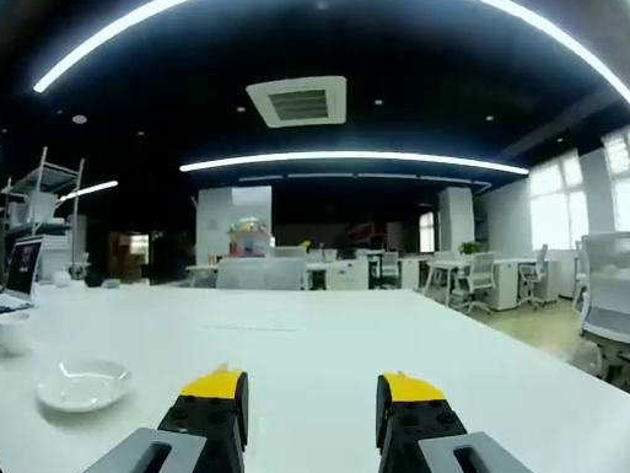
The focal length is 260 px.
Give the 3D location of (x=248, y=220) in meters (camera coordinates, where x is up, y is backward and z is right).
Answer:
(0.280, -4.327, -1.126)

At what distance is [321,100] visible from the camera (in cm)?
244.0

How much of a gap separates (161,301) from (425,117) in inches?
131.74

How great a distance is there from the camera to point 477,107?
2.412 metres

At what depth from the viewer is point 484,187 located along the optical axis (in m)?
5.416

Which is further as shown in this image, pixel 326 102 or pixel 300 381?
pixel 326 102

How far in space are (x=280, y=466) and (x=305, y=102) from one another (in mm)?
2825

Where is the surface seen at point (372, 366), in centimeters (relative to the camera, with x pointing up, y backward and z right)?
(-19.8, -35.5, 8.9)

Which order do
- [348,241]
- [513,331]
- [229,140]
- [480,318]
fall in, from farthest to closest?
1. [348,241]
2. [229,140]
3. [480,318]
4. [513,331]

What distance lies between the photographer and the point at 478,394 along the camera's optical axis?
226 mm

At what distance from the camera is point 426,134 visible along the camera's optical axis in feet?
10.860

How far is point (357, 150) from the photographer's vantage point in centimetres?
402.6

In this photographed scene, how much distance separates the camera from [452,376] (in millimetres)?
288

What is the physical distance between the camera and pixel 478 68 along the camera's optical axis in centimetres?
174.5

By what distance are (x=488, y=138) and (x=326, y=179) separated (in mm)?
3414

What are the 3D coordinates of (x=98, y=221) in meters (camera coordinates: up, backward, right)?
(0.422, -4.233, -4.725)

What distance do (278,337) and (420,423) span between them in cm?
48.5

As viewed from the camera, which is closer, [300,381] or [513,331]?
[300,381]

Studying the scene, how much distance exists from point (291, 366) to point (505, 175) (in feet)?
20.460

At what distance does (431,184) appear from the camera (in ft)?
18.511

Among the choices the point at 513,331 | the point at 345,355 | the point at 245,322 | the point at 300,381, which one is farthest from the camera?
the point at 513,331

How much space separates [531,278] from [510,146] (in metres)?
2.170

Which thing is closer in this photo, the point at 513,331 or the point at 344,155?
the point at 513,331
